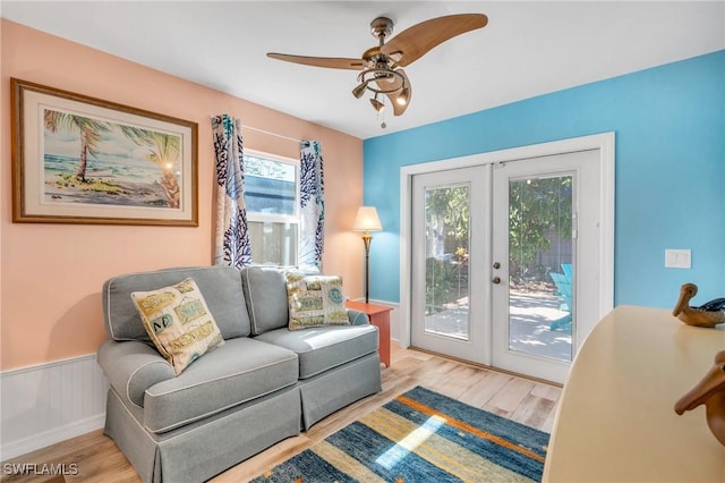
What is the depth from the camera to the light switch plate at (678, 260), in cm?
230.1
